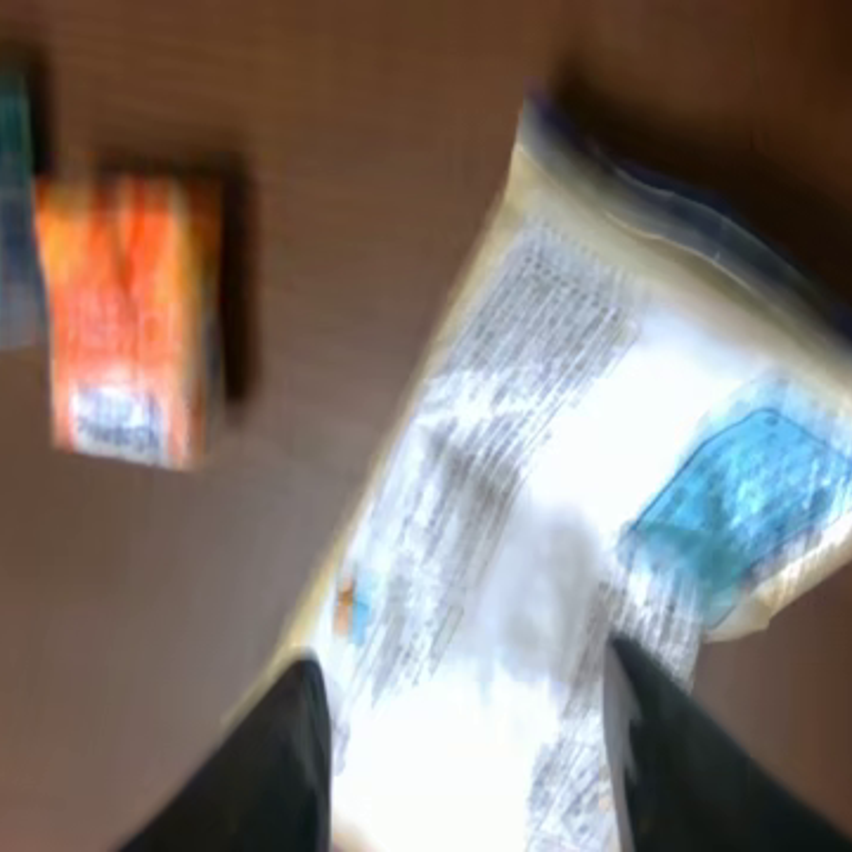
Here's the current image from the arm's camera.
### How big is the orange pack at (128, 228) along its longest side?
I'd say 82 millimetres.

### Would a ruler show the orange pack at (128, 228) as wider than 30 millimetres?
Yes.

